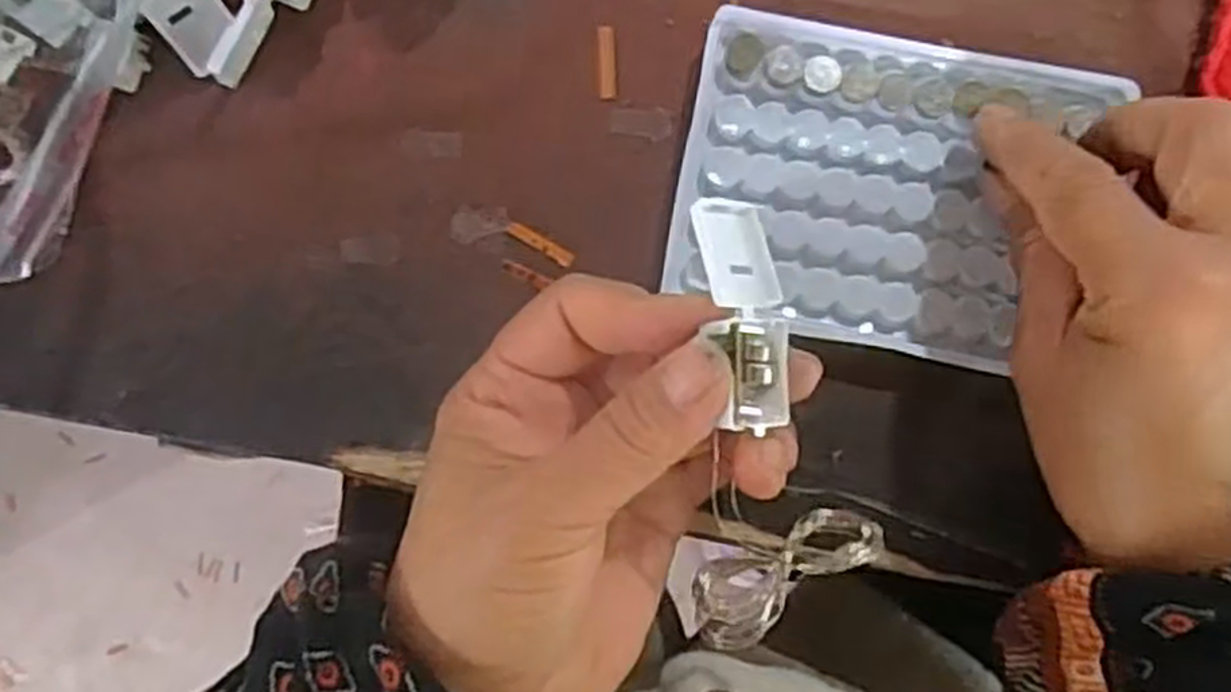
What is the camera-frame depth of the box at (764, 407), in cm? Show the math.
Opposite edges: (744, 201), (744, 650)
Actual span across the line of sight ≈ 10.8 cm
Span in pixels = 650 - 201 = 449 px
Focal length ≈ 1020 px
Depth = focal length · actual span / span in pixels = 1020 · 10.8 / 449 = 24.5 cm
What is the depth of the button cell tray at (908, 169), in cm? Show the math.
Opposite edges: (714, 13), (1137, 97)
Actual span across the line of sight ≈ 13.0 cm
Span in pixels = √((1137 - 714)² + (97 - 13)²) = 431 px
Depth = focal length · actual span / span in pixels = 1020 · 13.0 / 431 = 30.8 cm
